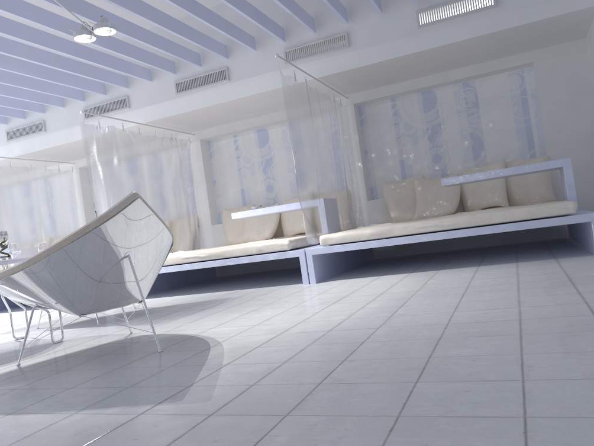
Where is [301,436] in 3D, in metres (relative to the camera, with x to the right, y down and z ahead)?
(0.01, 0.49, 1.20)

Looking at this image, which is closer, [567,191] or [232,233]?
[567,191]

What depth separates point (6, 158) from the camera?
6.98 meters

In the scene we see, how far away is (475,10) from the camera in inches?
189

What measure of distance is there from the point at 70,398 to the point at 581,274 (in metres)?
2.66

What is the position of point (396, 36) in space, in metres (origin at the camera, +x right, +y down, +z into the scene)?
(0.96, -1.81, 5.11)

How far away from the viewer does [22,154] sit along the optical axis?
23.3 ft

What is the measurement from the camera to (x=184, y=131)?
7051 millimetres

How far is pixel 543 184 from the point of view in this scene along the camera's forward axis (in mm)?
5434

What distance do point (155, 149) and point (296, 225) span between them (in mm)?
1953

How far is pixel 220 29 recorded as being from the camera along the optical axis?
4993mm

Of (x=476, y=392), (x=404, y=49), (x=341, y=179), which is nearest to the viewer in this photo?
(x=476, y=392)

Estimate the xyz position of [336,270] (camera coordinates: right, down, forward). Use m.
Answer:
(0.38, 0.45, 4.97)

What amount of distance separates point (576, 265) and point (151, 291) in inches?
168

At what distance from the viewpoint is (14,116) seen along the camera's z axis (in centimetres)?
688

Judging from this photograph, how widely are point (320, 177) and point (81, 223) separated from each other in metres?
4.60

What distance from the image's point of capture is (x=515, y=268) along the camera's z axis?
11.9 feet

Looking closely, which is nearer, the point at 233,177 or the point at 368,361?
the point at 368,361

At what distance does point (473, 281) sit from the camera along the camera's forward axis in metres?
3.26

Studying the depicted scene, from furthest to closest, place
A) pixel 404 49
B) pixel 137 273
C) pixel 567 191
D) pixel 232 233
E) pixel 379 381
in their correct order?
pixel 232 233
pixel 404 49
pixel 567 191
pixel 137 273
pixel 379 381

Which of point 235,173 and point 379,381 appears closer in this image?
point 379,381

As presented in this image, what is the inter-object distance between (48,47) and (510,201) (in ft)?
15.8

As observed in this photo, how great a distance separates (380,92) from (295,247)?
2.55 meters
